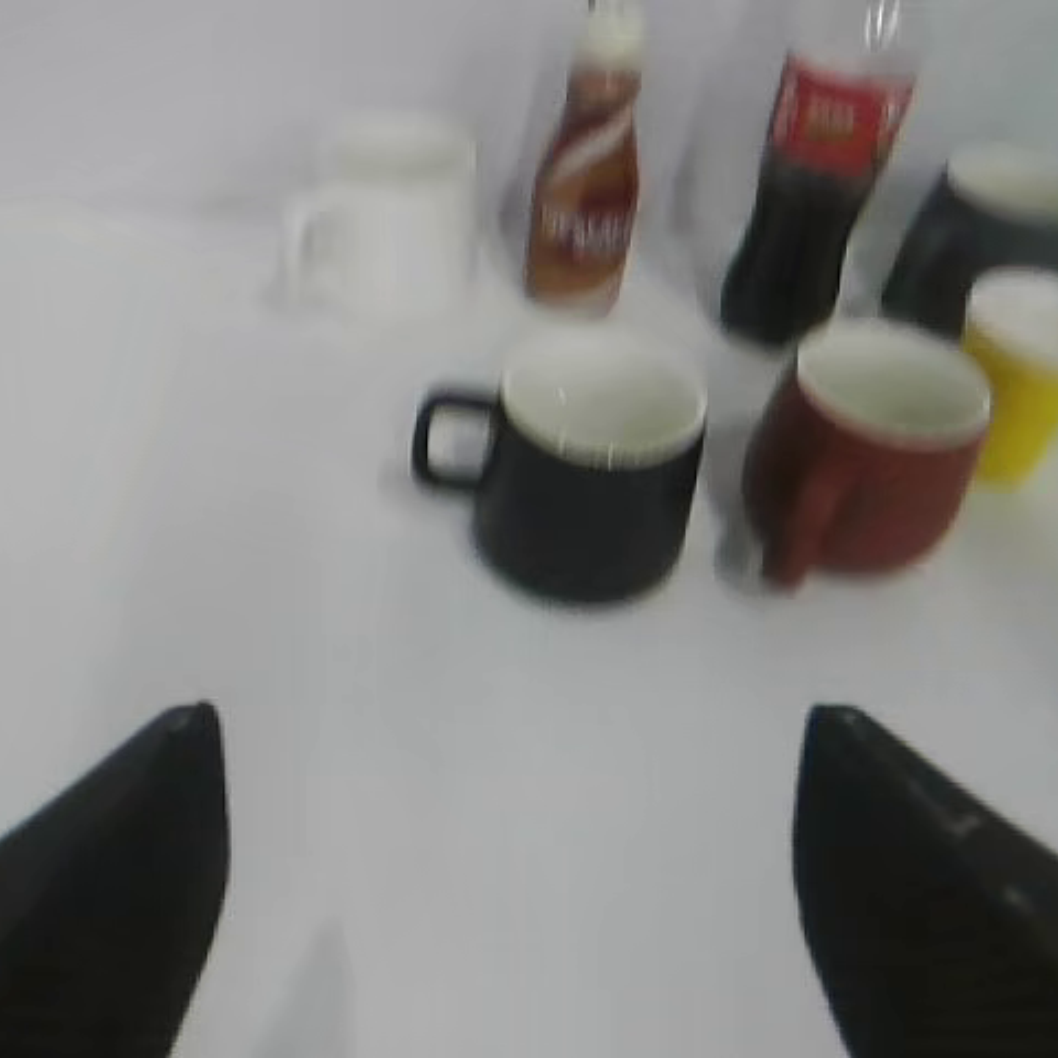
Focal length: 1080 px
- Explaining to a person looking back at the camera: is the white mug on their left or right relative to the bottle at 587,177?
= right
- If the aim is to nudge the bottle at 587,177 so it ends up further from the white mug, should the gripper contact the bottle at 587,177 on its left or right side from the camera's perspective?
= left
